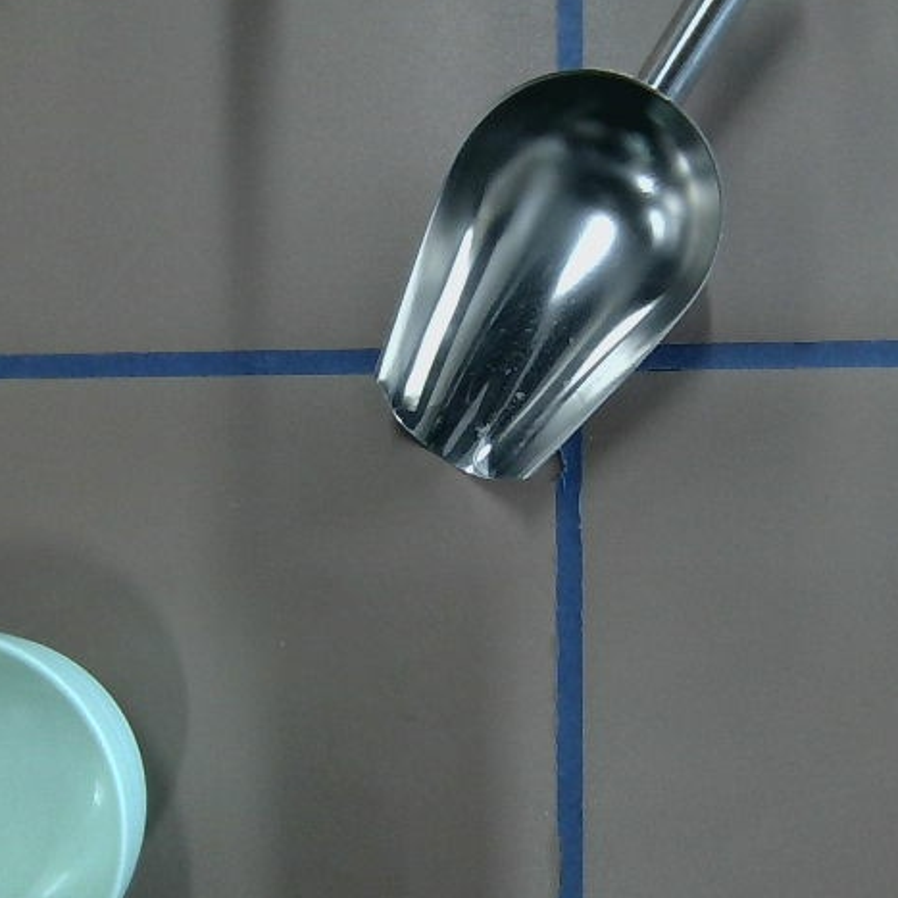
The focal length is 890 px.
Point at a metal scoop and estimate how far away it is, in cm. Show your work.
Pixel: (570, 245)
Edges: (450, 169), (707, 272)
Size in pixels = √((707 − 450)² + (272 − 169)²) = 277 px
Actual size ≈ 9.7 cm
Depth = focal length × actual size ÷ size in pixels = 890 × 9.7 ÷ 277 = 31.2 cm
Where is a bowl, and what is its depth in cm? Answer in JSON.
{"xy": [6, 758], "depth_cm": 36.0}
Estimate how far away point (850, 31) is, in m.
0.338
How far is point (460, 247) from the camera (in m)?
0.322
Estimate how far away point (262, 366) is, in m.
0.357
